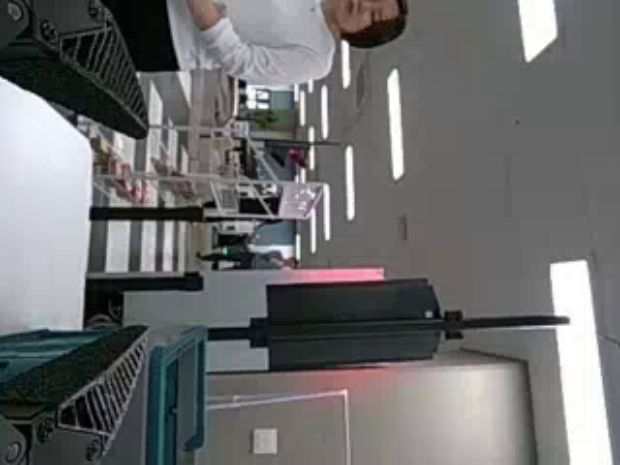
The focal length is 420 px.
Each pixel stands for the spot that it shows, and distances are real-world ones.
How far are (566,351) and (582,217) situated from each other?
0.67 metres

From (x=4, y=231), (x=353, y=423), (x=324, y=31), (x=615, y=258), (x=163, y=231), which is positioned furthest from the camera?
(x=163, y=231)

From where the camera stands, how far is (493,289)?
280.2cm

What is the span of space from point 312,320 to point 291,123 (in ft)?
19.66

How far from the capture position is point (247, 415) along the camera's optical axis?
7.365ft

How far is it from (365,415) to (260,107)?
19.201ft

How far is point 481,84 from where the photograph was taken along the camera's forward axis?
3.00m

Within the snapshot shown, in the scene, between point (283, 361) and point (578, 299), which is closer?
point (283, 361)

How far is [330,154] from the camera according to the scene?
7.37 metres

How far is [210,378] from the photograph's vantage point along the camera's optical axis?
7.392 ft

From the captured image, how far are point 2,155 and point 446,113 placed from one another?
350.1 centimetres

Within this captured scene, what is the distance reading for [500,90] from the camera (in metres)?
2.77

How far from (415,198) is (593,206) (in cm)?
214.1

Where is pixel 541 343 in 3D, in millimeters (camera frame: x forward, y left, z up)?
(2367, -1314, -633)

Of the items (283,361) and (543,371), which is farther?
(543,371)

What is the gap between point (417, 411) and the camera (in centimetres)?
234.0

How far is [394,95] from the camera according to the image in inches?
183.36

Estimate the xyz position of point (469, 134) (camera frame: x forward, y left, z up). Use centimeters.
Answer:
(314.3, -120.2, 73.7)

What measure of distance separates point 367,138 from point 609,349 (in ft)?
14.03

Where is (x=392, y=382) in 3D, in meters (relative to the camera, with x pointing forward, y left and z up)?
(2.358, -0.463, -0.845)

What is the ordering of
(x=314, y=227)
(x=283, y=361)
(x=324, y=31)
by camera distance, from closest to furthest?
(x=324, y=31), (x=283, y=361), (x=314, y=227)

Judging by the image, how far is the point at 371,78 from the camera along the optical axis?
18.493 feet

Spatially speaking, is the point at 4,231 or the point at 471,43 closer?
the point at 4,231
